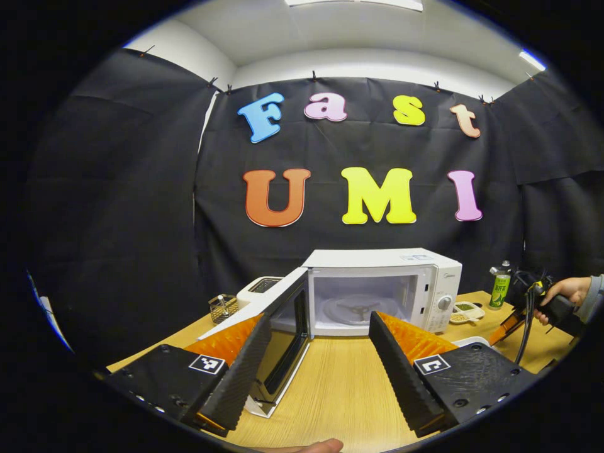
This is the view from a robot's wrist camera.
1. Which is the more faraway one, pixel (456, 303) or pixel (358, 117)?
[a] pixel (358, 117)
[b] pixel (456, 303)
a
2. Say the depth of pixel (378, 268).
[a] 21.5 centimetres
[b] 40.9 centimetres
b
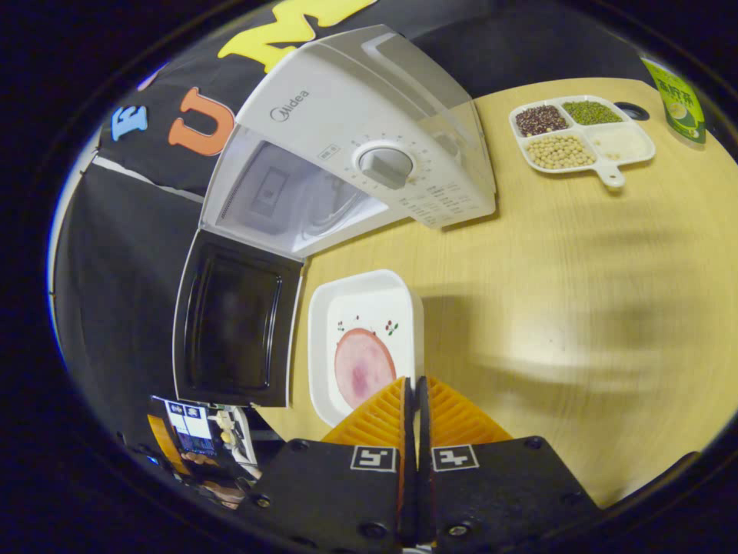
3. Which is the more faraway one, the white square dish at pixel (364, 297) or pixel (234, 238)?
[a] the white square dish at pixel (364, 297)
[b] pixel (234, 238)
b
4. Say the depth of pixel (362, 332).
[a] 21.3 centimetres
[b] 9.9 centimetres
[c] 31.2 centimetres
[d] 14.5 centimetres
a
